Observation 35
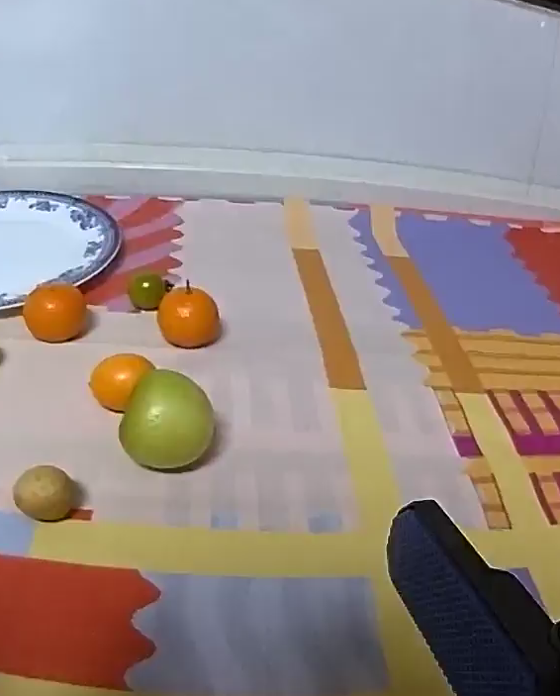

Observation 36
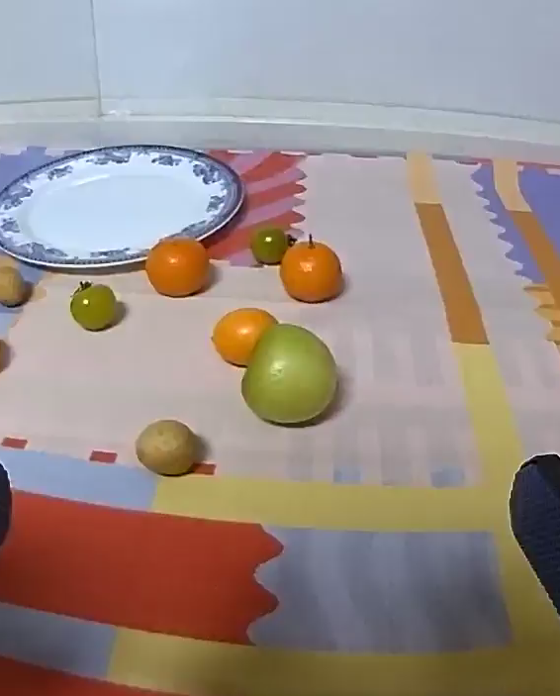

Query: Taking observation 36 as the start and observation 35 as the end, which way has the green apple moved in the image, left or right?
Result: left
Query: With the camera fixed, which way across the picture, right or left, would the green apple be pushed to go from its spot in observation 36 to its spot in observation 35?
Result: left
